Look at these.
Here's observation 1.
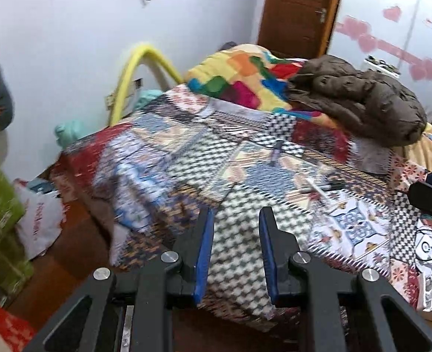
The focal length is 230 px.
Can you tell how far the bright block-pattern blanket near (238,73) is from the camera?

87.2 cm

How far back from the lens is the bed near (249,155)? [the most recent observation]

60.4 cm

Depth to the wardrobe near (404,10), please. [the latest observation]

113.5 cm

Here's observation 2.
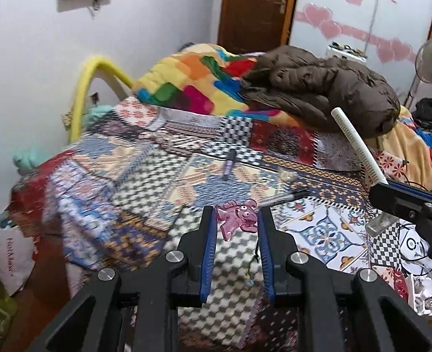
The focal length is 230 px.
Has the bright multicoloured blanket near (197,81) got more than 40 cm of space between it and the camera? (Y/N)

Y

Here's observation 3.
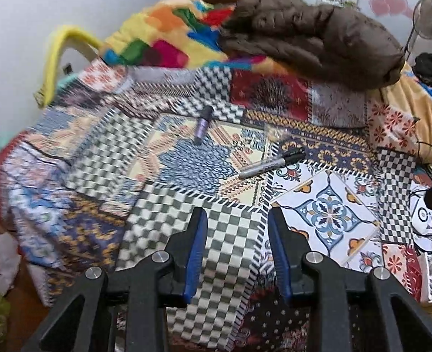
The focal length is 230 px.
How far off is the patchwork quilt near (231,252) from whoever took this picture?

29.7 cm

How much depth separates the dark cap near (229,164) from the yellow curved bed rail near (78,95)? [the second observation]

51.2 cm

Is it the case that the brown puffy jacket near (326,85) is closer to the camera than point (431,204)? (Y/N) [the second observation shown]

N

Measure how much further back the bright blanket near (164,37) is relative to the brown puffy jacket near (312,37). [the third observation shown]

18.3 cm

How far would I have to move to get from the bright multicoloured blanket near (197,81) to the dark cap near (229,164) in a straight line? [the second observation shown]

42.8 cm

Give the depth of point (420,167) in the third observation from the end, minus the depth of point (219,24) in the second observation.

-201.5 cm

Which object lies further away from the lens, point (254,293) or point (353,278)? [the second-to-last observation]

point (254,293)

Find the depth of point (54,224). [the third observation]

29.5 cm

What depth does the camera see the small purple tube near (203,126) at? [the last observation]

41.7 cm

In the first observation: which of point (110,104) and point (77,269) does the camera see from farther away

point (110,104)

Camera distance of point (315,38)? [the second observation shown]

174.3 cm

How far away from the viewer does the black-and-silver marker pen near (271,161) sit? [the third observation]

38.5 cm

